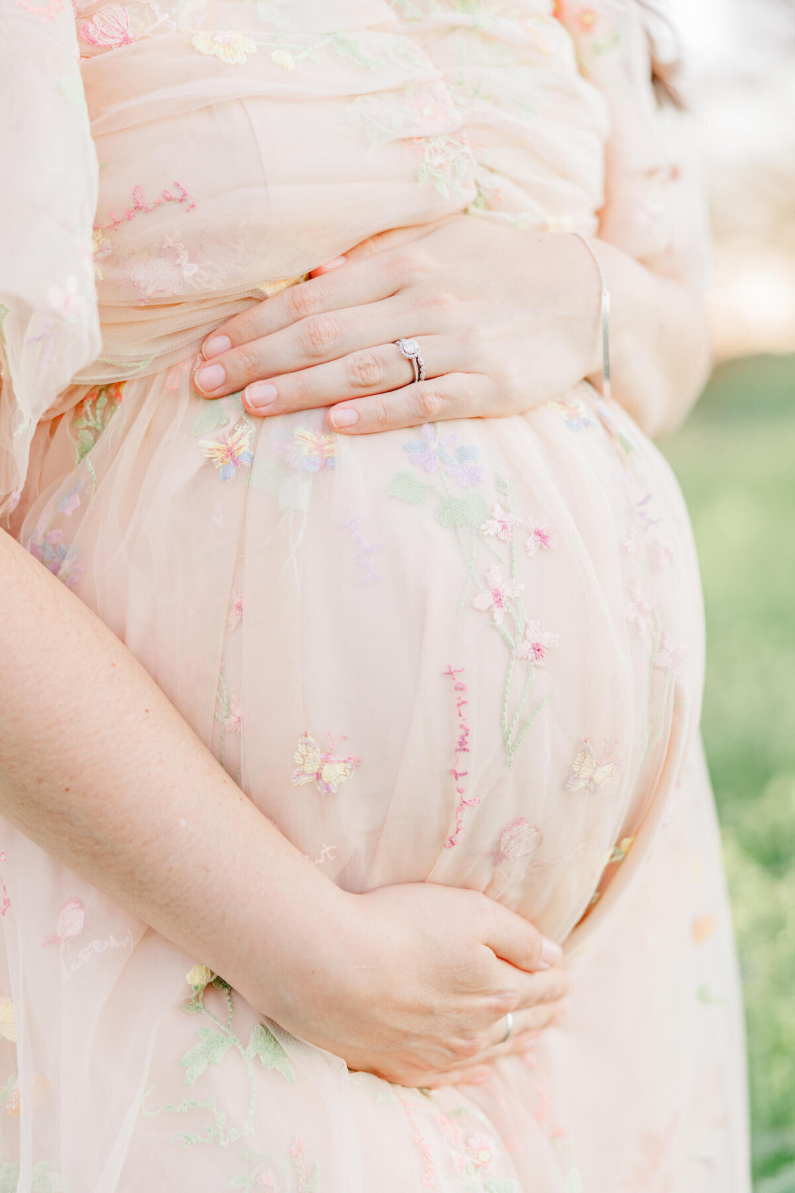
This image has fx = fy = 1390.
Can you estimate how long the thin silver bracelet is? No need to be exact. Approximately 60 millimeters.
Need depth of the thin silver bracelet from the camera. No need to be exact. Approximately 491 millimeters.
